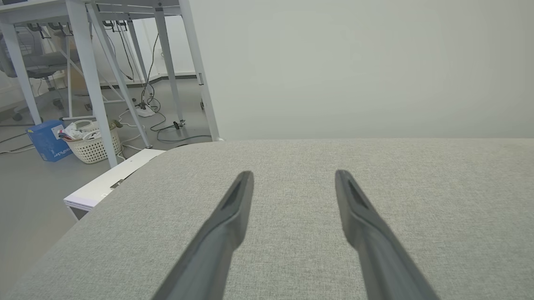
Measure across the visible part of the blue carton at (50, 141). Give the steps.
Physical size ~ 23.1 cm
Opposite edges: (43, 122), (57, 161)
Size in pixels = sqrt((57 - 43)**2 + (161 - 122)**2) = 41 px
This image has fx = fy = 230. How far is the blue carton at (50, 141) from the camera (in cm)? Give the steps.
Distance = focal length * physical size / size in pixels = 230 * 23.1 / 41 = 129.6 cm
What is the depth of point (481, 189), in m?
0.297
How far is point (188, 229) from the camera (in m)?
0.282
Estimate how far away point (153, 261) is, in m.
0.248
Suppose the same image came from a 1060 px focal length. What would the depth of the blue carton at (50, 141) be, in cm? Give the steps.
Distance = focal length * physical size / size in pixels = 1060 * 23.1 / 41 = 597.2 cm
